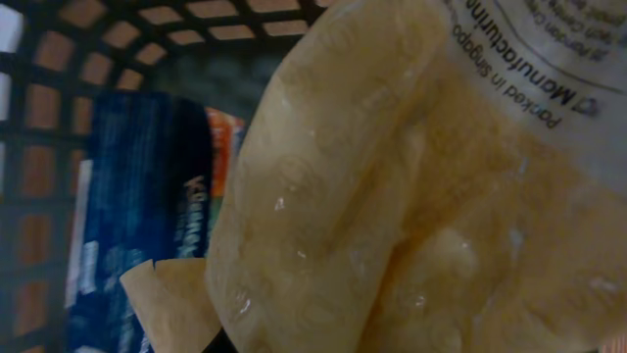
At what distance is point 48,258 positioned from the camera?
18.0cm

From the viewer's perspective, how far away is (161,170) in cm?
15.8

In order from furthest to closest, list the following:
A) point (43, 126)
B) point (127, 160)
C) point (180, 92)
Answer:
1. point (180, 92)
2. point (43, 126)
3. point (127, 160)

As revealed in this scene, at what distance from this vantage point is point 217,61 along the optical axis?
0.217 meters

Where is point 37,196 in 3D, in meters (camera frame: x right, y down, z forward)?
(-0.154, 0.011, 0.175)

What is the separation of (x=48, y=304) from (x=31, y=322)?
0.034ft

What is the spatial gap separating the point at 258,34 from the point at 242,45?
0.016m

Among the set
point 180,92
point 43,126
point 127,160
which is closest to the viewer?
point 127,160

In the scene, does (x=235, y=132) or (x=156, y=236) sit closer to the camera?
(x=156, y=236)

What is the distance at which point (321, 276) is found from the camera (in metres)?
0.068

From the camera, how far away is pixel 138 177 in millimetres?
155

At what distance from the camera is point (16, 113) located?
16.3 centimetres

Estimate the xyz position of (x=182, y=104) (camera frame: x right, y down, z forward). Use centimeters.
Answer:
(-6.8, -3.7, 16.3)

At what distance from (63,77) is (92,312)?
0.130 m

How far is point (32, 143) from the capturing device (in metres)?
0.171

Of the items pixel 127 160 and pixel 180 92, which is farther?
pixel 180 92

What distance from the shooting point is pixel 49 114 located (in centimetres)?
17.7

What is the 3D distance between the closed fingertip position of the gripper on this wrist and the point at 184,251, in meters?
0.099

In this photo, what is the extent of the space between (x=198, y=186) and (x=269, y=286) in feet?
0.405

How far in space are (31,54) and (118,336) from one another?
0.494 feet

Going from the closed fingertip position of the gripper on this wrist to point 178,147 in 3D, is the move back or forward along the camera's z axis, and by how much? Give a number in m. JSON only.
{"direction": "forward", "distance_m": 0.067}

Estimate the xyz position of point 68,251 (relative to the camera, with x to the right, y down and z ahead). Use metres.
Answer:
(-0.150, 0.045, 0.191)

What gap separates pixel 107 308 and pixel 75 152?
97mm

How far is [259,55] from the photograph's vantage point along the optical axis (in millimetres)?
209

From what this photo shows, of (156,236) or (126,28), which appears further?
(126,28)

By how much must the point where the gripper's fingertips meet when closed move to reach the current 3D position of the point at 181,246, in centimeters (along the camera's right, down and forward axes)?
(-6.8, 0.3, 7.0)

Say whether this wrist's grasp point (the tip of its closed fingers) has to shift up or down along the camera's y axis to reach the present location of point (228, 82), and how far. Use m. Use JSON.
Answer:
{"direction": "up", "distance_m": 0.100}
